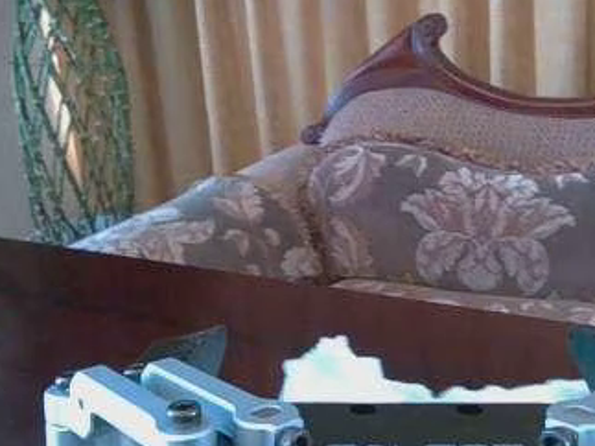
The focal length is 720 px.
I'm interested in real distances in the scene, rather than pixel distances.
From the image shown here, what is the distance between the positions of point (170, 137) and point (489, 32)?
130.6 cm

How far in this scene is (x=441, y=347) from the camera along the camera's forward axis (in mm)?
366

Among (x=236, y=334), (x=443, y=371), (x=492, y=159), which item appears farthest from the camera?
(x=492, y=159)

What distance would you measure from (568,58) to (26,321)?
71.95 inches

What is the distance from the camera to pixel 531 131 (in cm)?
147.6

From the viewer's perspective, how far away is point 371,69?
5.455 ft

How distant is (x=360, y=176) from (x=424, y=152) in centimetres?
14.0

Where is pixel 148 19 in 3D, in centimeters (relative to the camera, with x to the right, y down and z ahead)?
(-54.2, -75.1, 265.8)

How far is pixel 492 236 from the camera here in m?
1.323

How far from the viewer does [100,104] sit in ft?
7.073

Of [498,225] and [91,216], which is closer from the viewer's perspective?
[498,225]

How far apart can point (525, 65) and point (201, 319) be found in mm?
1843

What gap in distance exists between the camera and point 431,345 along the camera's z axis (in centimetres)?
36.9

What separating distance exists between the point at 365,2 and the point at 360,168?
99.0 centimetres

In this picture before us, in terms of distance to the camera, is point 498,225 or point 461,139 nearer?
point 498,225

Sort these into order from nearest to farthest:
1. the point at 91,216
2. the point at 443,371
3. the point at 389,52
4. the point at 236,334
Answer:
1. the point at 443,371
2. the point at 236,334
3. the point at 389,52
4. the point at 91,216

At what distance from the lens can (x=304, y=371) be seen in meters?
0.357

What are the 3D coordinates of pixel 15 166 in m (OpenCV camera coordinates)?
(-1.067, -0.220, 2.844)

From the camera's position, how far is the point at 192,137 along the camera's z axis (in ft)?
8.976

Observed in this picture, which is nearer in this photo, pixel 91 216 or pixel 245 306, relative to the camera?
pixel 245 306

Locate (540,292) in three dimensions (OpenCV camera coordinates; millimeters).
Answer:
(445, 126, 1288)

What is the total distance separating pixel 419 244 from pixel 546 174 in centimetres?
27.8

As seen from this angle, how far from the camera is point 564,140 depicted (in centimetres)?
142.4
